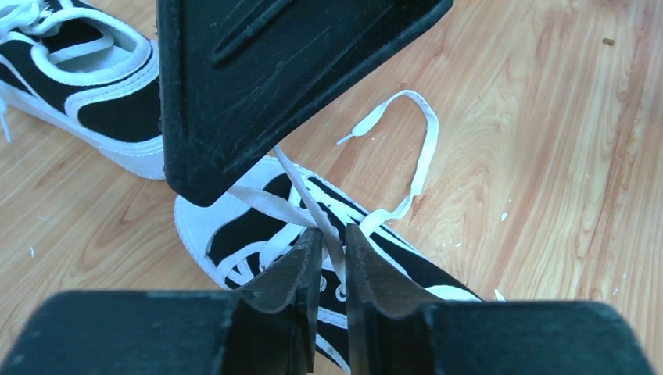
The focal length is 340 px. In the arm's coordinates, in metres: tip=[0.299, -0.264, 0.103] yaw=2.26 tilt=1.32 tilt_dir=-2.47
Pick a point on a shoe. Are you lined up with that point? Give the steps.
Shoe: at (79, 62)
Where the gripper would land, going straight down: (328, 272)
Error right in the image ~ -0.173 m
Error up in the image ~ 0.128 m
Image right, in the arm's axes = (cos(yaw), sin(yaw)) = (cos(2.26), sin(2.26)) = (-0.636, 0.772)
Image up, in the arm's axes = (-sin(yaw), cos(yaw)) = (-0.772, -0.636)
Move = error right * image right + error up * image up = -0.173 * (-0.636, 0.772) + 0.128 * (-0.772, -0.636) = (0.011, -0.215) m
Goal = tip + move = (0.299, -0.264) + (0.011, -0.215) = (0.310, -0.479) m
Distance to move = sqrt(0.011**2 + (-0.215)**2) = 0.215 m
Lined up (within 0.02 m)? 0.215 >= 0.02, so no
